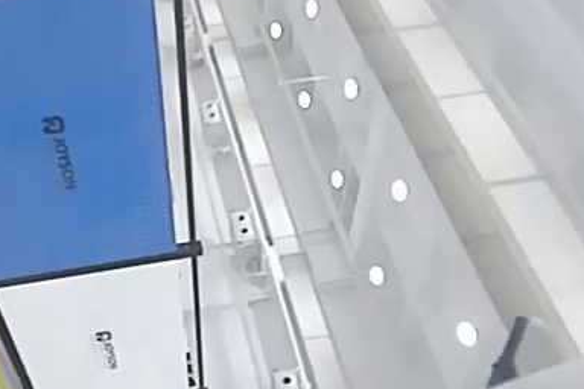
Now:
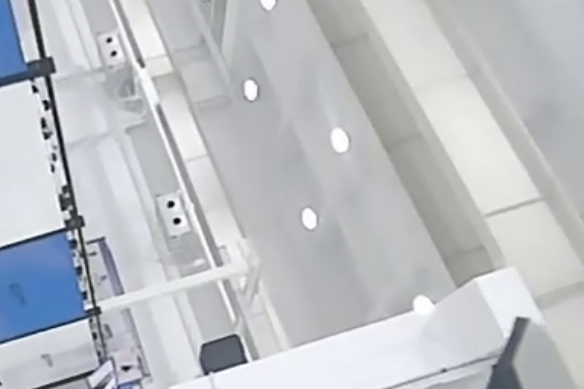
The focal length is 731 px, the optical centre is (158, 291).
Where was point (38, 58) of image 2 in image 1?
[188, 240]
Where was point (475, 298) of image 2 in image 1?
out of view
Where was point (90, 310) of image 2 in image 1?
out of view
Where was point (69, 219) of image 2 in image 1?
out of view
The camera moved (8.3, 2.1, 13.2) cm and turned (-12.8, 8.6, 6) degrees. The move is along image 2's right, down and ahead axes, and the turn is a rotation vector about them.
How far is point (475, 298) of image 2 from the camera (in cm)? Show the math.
In image 1: out of view, so can't triangulate
Depth ≈ 668.8 cm
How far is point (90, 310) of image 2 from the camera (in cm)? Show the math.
In image 1: out of view, so can't triangulate
Depth ≈ 544.3 cm
